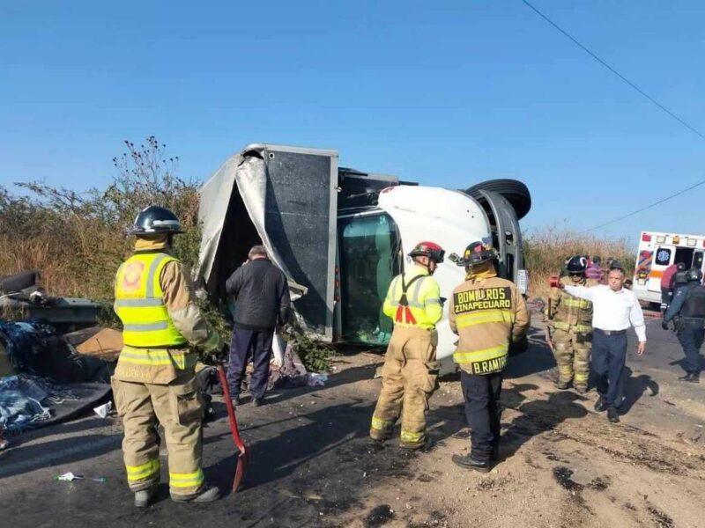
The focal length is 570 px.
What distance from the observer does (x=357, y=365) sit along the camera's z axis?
7.71m

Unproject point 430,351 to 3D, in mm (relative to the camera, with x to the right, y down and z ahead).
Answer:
(633, 712, 4637)

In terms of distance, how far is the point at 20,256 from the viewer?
10047 millimetres

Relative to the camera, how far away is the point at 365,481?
4070 millimetres

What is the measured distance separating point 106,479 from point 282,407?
214cm

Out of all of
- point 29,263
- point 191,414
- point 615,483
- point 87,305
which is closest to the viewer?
point 191,414

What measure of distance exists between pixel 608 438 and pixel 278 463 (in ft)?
10.5

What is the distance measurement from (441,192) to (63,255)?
22.9 ft

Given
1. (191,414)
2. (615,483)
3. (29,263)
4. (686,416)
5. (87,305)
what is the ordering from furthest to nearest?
(29,263) > (87,305) > (686,416) > (615,483) > (191,414)

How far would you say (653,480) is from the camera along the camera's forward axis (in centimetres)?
440

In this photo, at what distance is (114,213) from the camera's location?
10.1 m

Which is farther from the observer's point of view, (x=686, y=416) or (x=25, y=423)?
(x=686, y=416)

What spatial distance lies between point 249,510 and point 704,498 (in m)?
3.22

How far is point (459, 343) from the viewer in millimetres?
4488

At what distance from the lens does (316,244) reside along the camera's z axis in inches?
283

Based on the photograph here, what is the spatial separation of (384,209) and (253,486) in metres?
4.41

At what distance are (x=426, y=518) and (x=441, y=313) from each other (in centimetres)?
164

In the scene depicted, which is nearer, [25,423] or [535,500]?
[535,500]

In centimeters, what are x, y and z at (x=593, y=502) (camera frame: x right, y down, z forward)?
(165, 164, 392)

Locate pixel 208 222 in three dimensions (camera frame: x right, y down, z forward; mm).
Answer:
(-1943, -564, 7699)

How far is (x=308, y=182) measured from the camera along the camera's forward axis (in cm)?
716

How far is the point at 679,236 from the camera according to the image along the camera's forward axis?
57.3 feet

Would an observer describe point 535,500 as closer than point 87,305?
Yes
